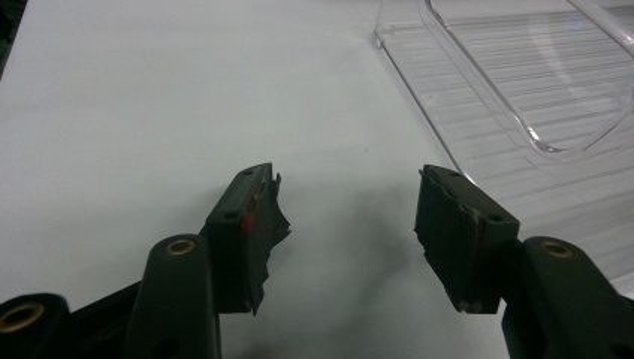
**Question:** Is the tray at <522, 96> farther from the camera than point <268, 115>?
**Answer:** Yep.

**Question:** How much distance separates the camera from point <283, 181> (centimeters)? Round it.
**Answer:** 13

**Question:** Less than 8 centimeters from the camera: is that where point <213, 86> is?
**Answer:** Nope.

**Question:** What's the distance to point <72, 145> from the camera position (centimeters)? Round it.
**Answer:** 12

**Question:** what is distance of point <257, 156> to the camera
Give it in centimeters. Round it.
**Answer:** 13

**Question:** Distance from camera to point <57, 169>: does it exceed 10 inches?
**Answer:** Nope.

